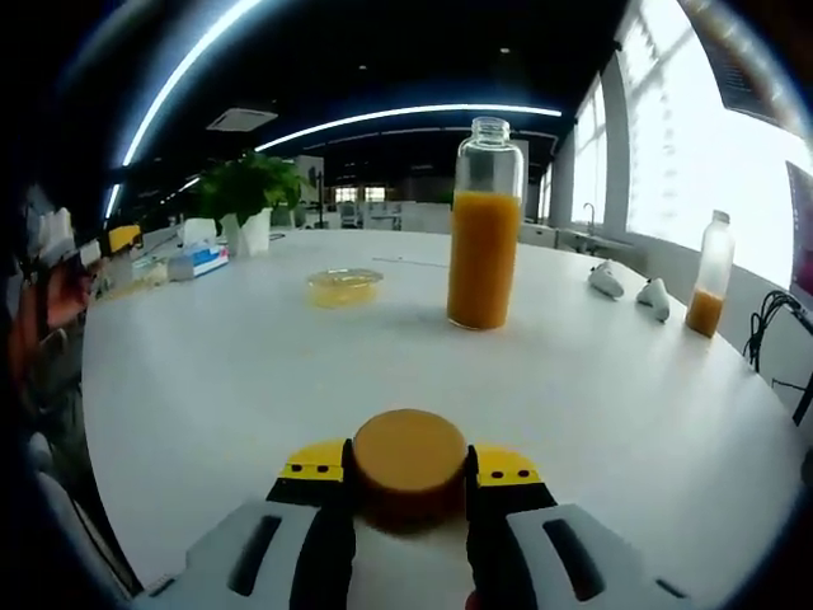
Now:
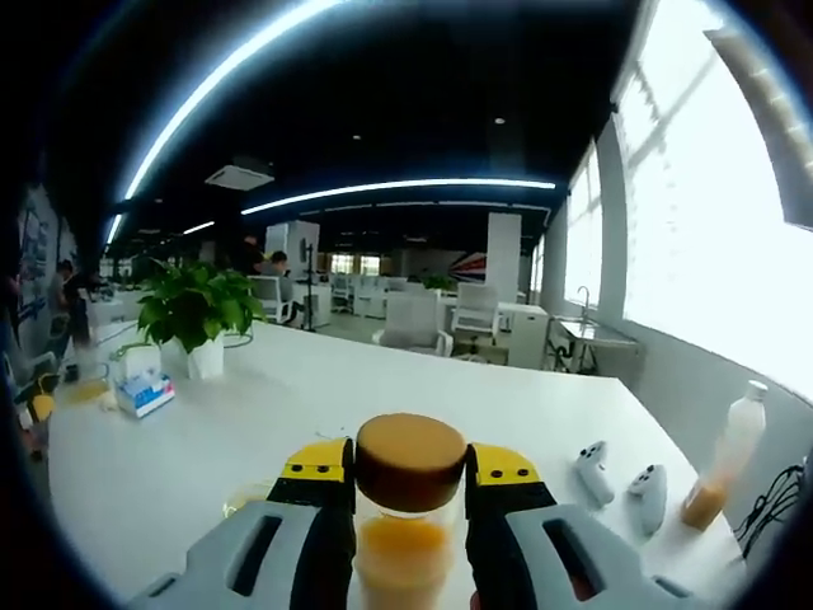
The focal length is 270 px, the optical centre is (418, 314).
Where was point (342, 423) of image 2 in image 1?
[392, 256]
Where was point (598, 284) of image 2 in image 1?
[603, 203]
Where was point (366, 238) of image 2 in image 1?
[370, 169]
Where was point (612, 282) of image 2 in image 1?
[616, 201]
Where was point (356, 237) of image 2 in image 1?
[359, 168]
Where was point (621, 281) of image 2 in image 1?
[624, 199]
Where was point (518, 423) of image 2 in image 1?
[537, 262]
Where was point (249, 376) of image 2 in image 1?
[296, 248]
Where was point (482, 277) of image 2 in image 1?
hidden
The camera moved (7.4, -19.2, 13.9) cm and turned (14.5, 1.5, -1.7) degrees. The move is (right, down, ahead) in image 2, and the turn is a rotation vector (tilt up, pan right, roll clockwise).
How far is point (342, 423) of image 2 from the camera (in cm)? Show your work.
Match in image 1: (392, 256)
Lens distortion: too large to triangulate
Depth ≈ 47.9 cm
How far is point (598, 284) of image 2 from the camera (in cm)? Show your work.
Match in image 1: (603, 203)
Lens distortion: too large to triangulate
Depth ≈ 211.4 cm
